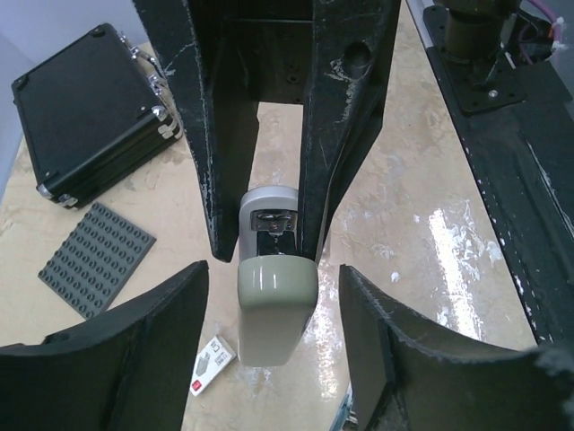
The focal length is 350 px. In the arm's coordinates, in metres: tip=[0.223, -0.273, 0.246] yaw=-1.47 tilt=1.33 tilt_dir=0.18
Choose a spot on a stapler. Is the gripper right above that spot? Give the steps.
Stapler: at (274, 309)
Spot straight below the gripper: (273, 276)
Error right in the picture ≈ 0.009 m
Error up in the picture ≈ -0.019 m
Picture right, in the arm's axes = (cos(yaw), sin(yaw)) = (cos(-1.47), sin(-1.47)) = (0.101, -0.995)
Picture up, in the arm's axes = (-sin(yaw), cos(yaw)) = (0.995, 0.101)
Move = error right * picture right + error up * picture up = 0.009 * (0.101, -0.995) + (-0.019) * (0.995, 0.101) = (-0.018, -0.011) m
New position = tip + move = (0.223, -0.273) + (-0.018, -0.011) = (0.205, -0.284) m
Distance to move = sqrt((-0.018)^2 + (-0.011)^2) = 0.021 m
Lined up (within 0.02 m)? 0.021 >= 0.02, so no
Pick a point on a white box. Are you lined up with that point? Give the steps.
White box: at (213, 364)
Spot straight below the gripper: (273, 276)
Error right in the picture ≈ -0.140 m
Error up in the picture ≈ -0.014 m
Picture right, in the arm's axes = (cos(yaw), sin(yaw)) = (cos(-1.47), sin(-1.47)) = (0.101, -0.995)
Picture up, in the arm's axes = (-sin(yaw), cos(yaw)) = (0.995, 0.101)
Move = error right * picture right + error up * picture up = -0.140 * (0.101, -0.995) + (-0.014) * (0.995, 0.101) = (-0.028, 0.138) m
New position = tip + move = (0.223, -0.273) + (-0.028, 0.138) = (0.195, -0.135) m
Distance to move = sqrt((-0.028)^2 + 0.138^2) = 0.141 m
Lined up (within 0.02 m)? 0.141 >= 0.02, so no
